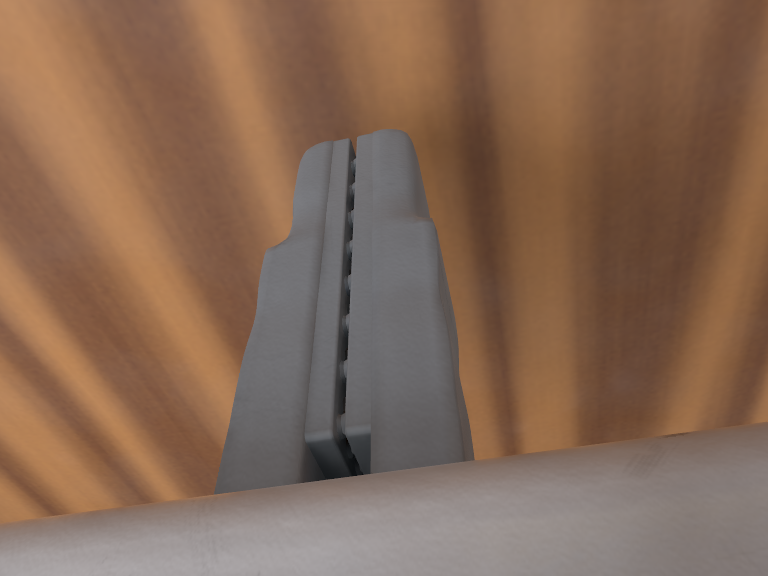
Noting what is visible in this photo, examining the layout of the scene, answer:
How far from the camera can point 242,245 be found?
17.6cm

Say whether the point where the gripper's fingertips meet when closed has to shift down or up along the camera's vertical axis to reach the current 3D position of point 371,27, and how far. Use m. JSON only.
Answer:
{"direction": "up", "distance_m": 0.023}

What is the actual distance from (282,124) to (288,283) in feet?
0.240

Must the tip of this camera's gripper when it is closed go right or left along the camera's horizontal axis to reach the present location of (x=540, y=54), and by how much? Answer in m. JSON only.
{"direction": "right", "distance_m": 0.040}

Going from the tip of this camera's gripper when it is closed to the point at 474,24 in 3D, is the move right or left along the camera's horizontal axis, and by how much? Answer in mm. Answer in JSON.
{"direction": "right", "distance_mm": 24}

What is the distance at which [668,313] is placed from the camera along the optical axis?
196mm

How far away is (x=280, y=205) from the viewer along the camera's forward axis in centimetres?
16.6

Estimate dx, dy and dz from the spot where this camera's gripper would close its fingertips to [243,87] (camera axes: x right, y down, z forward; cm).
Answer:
(-2.9, -1.2, 0.2)

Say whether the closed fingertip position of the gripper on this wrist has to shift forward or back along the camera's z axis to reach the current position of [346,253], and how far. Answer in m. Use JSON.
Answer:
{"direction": "back", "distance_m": 0.046}

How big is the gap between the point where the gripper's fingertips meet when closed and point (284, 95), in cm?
2.3

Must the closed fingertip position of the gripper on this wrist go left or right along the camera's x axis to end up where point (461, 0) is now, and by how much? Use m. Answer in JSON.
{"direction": "right", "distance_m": 0.021}

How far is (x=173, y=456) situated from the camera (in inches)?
9.76

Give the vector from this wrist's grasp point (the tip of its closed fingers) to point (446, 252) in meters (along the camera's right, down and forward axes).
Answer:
(0.022, 0.024, 0.036)

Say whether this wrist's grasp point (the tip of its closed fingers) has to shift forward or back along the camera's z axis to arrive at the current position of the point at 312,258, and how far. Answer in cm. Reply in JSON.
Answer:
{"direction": "back", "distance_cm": 4.9}

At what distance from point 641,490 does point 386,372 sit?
3.5 cm

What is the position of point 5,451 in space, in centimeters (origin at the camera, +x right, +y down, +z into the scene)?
(-15.1, 6.5, 24.4)

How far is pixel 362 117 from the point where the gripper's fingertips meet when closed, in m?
0.010

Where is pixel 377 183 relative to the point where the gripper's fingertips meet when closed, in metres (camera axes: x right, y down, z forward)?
(0.003, 0.017, -0.037)

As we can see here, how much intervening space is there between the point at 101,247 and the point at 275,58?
78 mm

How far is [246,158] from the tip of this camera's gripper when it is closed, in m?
0.035
